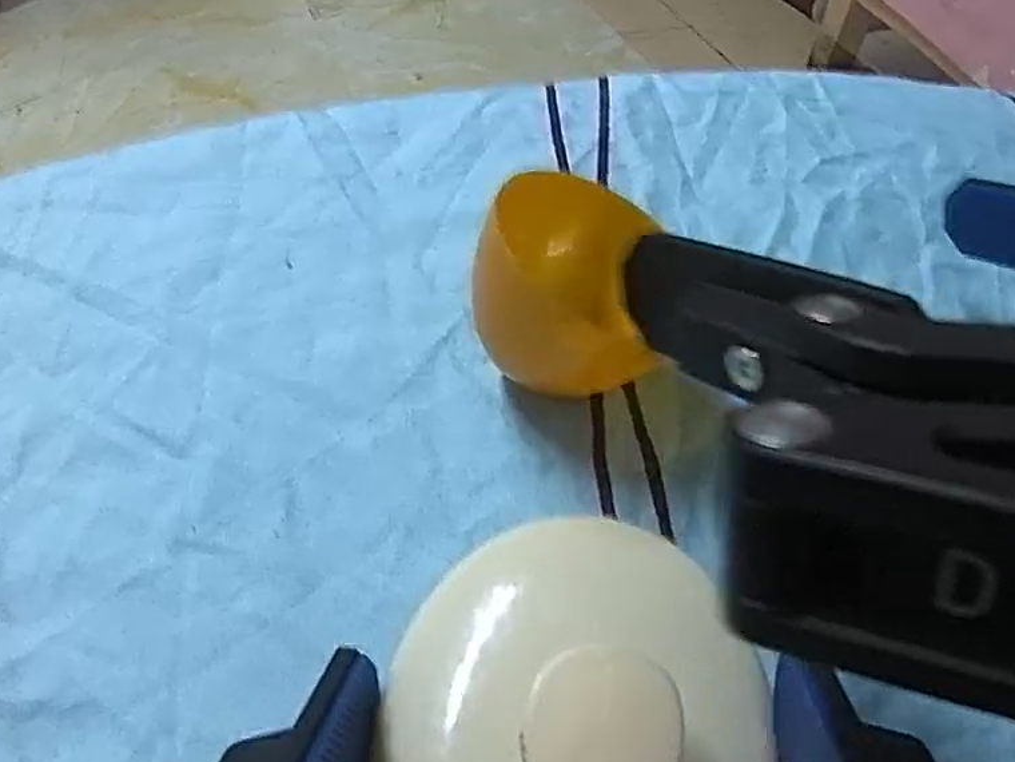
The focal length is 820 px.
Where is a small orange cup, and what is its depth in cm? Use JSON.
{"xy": [550, 265], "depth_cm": 13.0}
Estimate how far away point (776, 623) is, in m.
0.07
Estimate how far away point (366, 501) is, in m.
0.14
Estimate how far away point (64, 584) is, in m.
0.13
